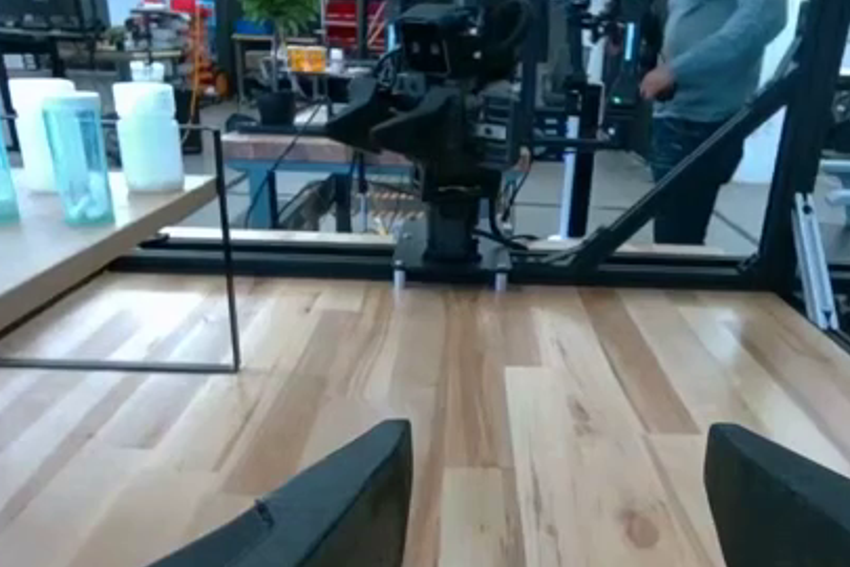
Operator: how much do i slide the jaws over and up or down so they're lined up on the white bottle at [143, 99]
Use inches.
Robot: 8.8 in left / 2.0 in up
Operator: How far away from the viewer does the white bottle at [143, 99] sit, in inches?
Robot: around 15.4 in
